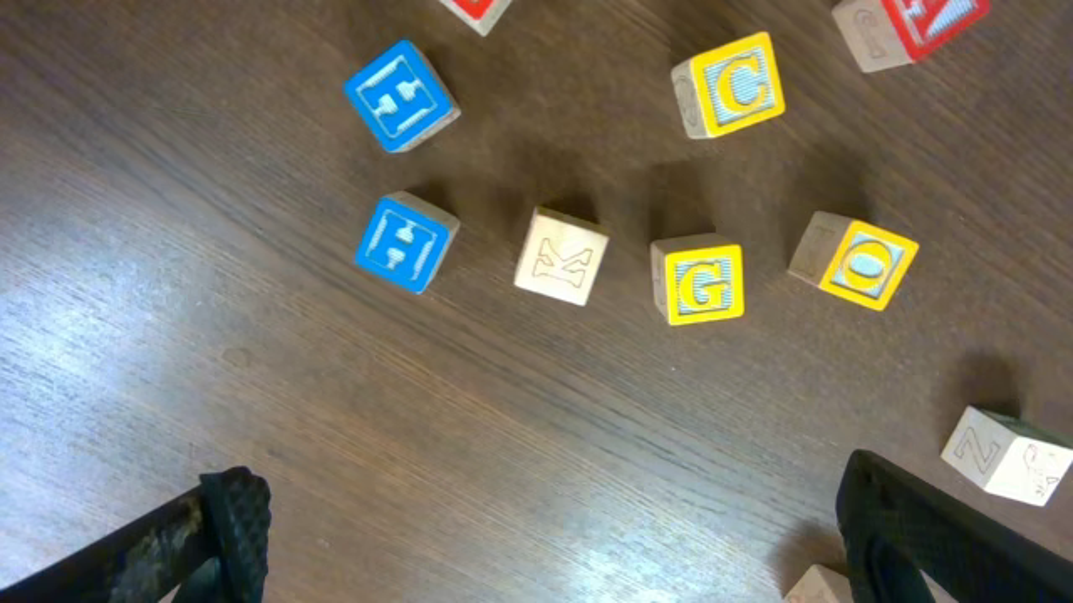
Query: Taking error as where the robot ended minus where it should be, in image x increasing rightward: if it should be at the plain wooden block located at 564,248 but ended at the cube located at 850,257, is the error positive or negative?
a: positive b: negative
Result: a
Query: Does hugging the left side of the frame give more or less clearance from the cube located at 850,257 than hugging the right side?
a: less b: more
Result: b
